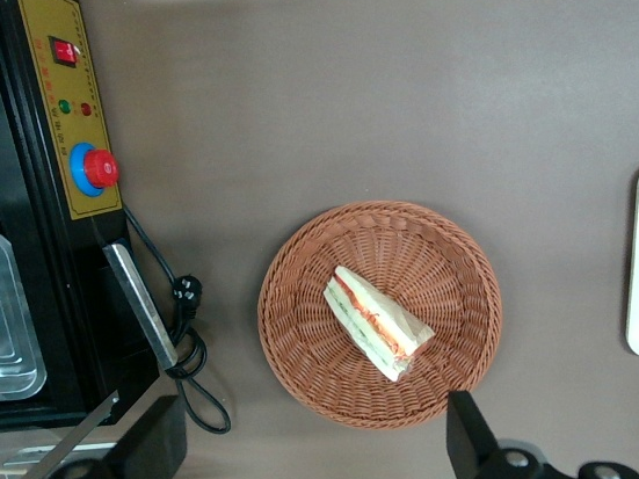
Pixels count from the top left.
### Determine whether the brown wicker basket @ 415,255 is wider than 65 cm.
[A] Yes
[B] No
[B] No

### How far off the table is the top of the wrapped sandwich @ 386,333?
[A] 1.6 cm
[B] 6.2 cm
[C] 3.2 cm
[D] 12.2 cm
[D] 12.2 cm

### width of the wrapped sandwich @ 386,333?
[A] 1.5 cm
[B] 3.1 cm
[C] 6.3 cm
[C] 6.3 cm

